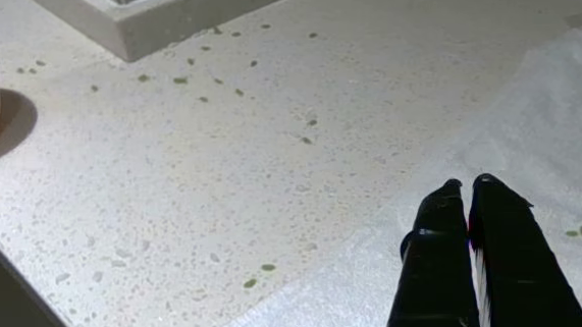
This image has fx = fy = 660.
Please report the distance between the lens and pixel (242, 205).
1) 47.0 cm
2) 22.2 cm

1)

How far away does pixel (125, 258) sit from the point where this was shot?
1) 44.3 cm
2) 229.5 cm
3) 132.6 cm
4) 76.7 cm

1)

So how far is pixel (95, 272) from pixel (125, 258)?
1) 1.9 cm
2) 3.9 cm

1)

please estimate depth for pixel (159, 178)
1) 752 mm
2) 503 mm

2)

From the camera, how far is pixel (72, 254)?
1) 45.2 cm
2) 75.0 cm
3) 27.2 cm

1)

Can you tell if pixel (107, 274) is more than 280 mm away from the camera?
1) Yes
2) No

1)

